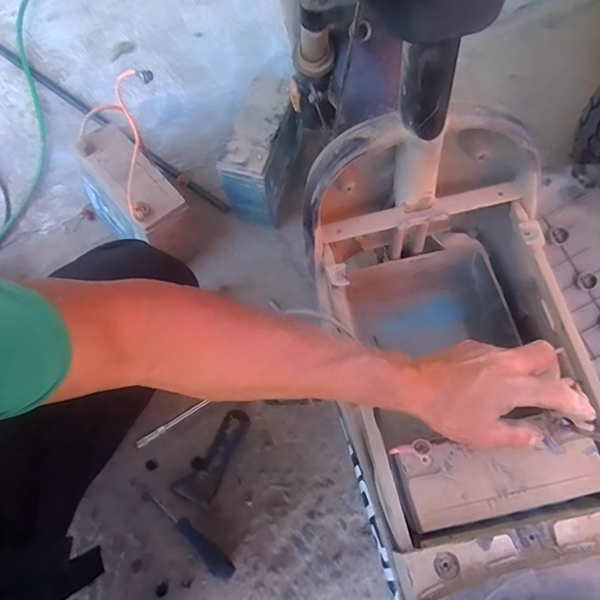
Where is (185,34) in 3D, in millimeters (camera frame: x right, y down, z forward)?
(-219, -507, 862)

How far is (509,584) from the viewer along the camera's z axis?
364mm

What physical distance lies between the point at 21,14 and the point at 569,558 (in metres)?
1.128

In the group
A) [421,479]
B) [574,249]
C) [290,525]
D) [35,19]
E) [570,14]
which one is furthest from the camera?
[570,14]

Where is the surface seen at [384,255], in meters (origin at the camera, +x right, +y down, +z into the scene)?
(0.118, -0.063, 0.636)

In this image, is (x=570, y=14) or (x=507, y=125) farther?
(x=570, y=14)

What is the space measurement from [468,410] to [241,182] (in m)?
0.475

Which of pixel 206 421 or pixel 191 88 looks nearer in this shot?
pixel 206 421

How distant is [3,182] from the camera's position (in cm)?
77.3

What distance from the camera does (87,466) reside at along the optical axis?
0.449 m

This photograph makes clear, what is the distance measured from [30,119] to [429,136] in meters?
0.750

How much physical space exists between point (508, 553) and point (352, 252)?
0.408 m

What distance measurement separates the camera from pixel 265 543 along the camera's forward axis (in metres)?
0.650

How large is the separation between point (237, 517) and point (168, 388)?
1.323ft

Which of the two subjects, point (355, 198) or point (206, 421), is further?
point (206, 421)

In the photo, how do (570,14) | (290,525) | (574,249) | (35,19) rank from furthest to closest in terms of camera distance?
(570,14), (35,19), (574,249), (290,525)

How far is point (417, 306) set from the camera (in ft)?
2.143

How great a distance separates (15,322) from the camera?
0.774 ft

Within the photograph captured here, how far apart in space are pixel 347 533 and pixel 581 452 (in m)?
0.365

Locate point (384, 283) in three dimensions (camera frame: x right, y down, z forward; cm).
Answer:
(12.3, -2.4, 66.0)

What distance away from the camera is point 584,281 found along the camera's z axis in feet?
2.380

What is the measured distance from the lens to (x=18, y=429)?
39.4 cm

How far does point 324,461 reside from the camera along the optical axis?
68.3 centimetres
